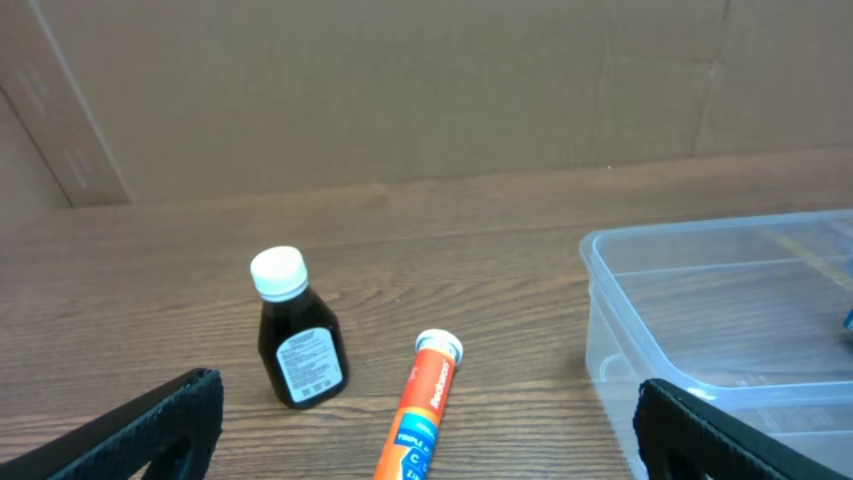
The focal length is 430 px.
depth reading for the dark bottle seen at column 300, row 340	26.7 cm
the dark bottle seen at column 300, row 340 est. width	4.7 cm
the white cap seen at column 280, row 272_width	2.9 cm
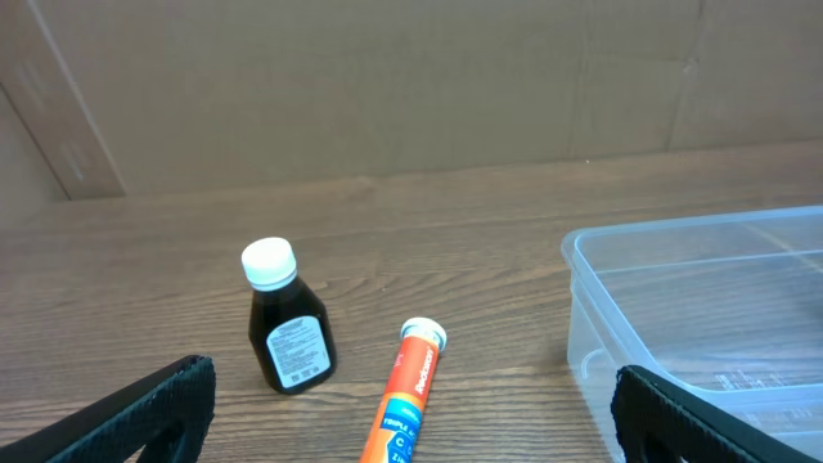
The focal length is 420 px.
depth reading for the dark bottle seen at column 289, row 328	26.7 cm
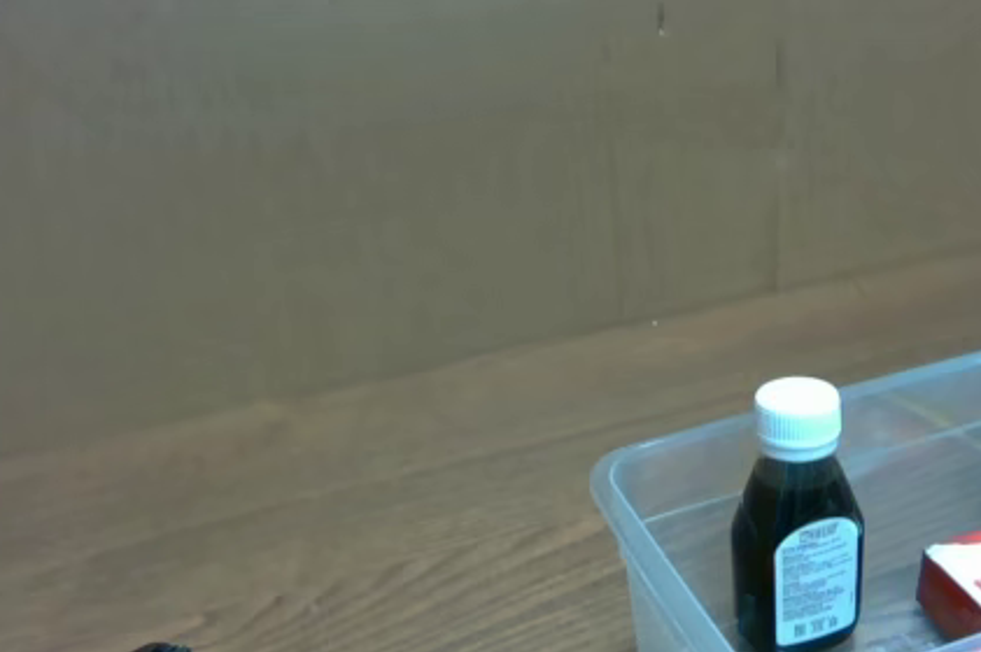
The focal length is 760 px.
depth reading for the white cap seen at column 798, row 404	26.8 cm
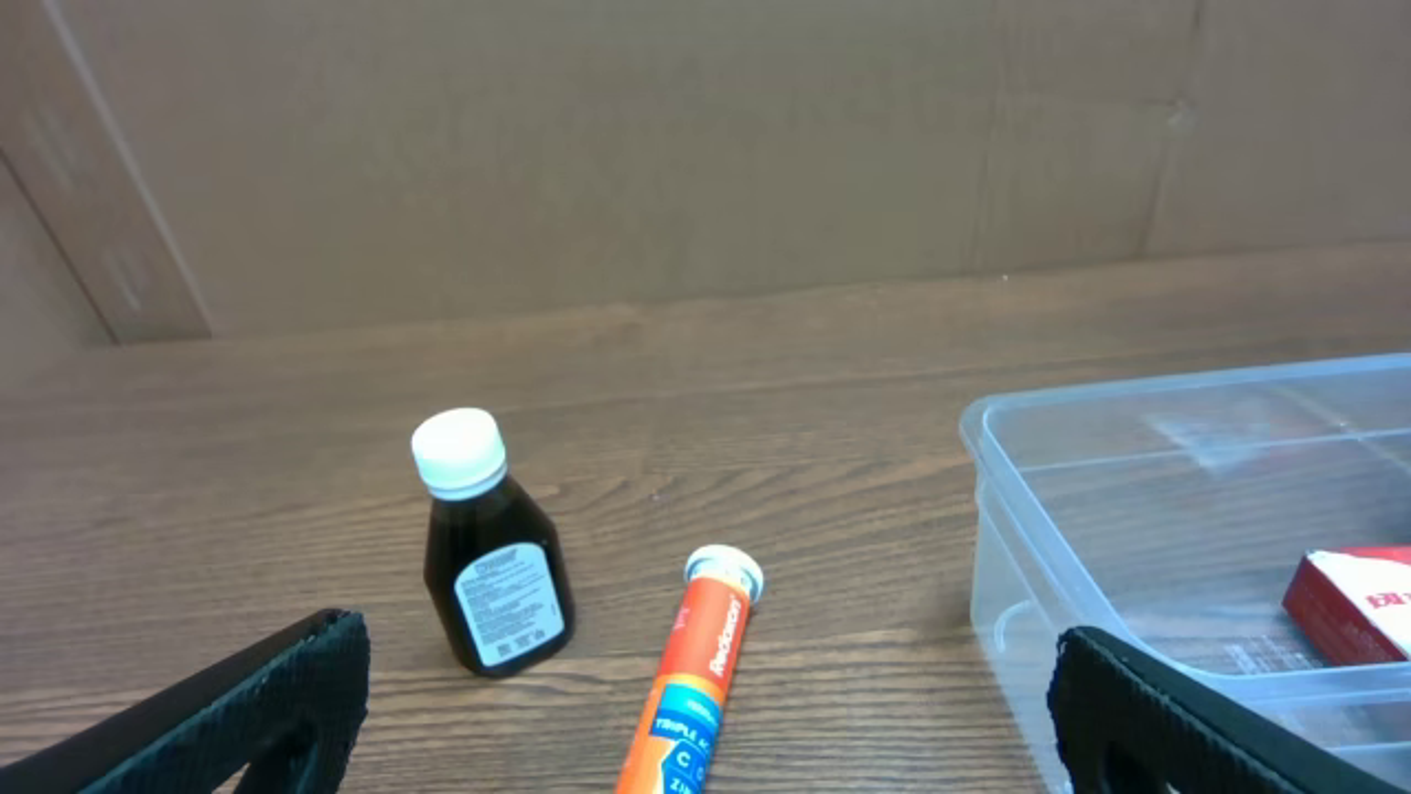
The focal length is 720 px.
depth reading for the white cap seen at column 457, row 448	25.1 cm
